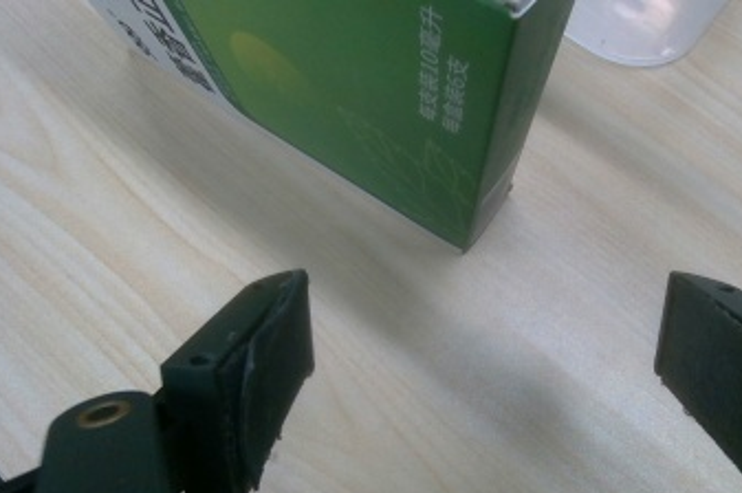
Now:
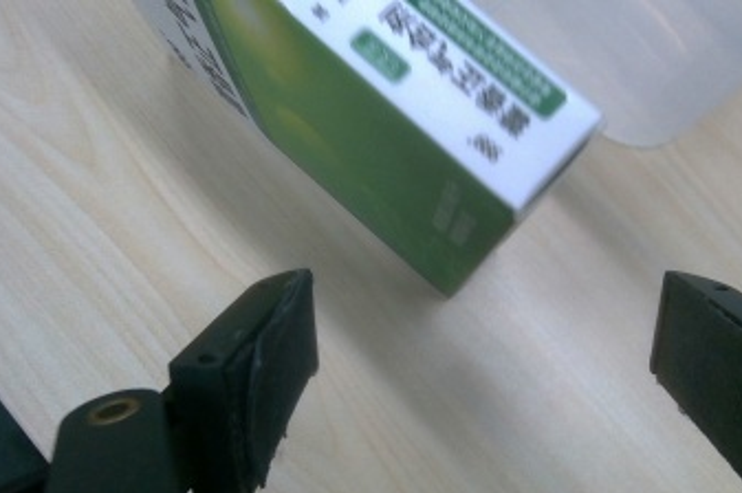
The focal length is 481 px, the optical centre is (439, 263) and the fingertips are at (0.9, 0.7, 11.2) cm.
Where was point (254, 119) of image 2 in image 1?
[220, 89]
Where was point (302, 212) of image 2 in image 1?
[286, 184]
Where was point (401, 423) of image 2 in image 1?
[429, 401]
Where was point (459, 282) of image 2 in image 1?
[471, 234]
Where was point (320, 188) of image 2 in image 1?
[303, 156]
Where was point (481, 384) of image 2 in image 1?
[516, 344]
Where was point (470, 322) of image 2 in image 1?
[492, 275]
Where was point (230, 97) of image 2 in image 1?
[193, 72]
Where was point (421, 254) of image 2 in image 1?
[422, 206]
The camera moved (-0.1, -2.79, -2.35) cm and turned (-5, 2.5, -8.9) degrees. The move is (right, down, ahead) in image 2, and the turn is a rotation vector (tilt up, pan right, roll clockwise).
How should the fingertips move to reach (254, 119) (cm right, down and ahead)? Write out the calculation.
Same point in image 1: (220, 89)
Lens distortion: small
Without the rotation = (220, 89) rotated by (5, -2.5, 8.9) degrees = (220, 0)
Parallax in y = 0 - 119 = -119 px
Pixels from centre = 0 - 263 = -263 px
Depth = (focal length * move down - pixels from centre * move ahead) / parallax = (481 * (-2.79) - (-263) * (-2.35)) / (-119) = (-1341.99 - 618.05) / (-119) = -1960.04 / (-119) = 16.5 cm
Right of the camera = (x - centre x) * depth / focal length = (254 - 439) * 16.5 / 481 = -6.3 cm
Down from the camera = (y - centre y) * depth / focal length = (119 - 263) * 16.5 / 481 = -4.9 cm
From the fingertips = (right, down, depth) - fingertips = (-6.3, -4.9, 16.5) - (0.9, 0.7, 11.2) = (-7.2, -5.6, 5.3) cm
If I closed now, would that point be between the fingertips? no
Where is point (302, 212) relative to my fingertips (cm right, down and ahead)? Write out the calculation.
Same point in image 1: (286, 184)
Lens distortion: small
Without the rotation = (286, 184) rotated by (5, -2.5, 8.9) degrees = (277, 113)
Parallax in y = 113 - 212 = -99 px
Pixels from centre = 113 - 263 = -150 px
Depth = (focal length * move down - pixels from centre * move ahead) / parallax = (481 * (-2.79) - (-150) * (-2.35)) / (-99) = (-1341.99 - 352.5) / (-99) = -1694.49 / (-99) = 17.1 cm
Right of the camera = (x - centre x) * depth / focal length = (302 - 439) * 17.1 / 481 = -4.9 cm
Down from the camera = (y - centre y) * depth / focal length = (212 - 263) * 17.1 / 481 = -1.8 cm
From the fingertips = (right, down, depth) - fingertips = (-4.9, -1.8, 17.1) - (0.9, 0.7, 11.2) = (-5.8, -2.5, 5.9) cm
If I closed now, would that point be between the fingertips? no
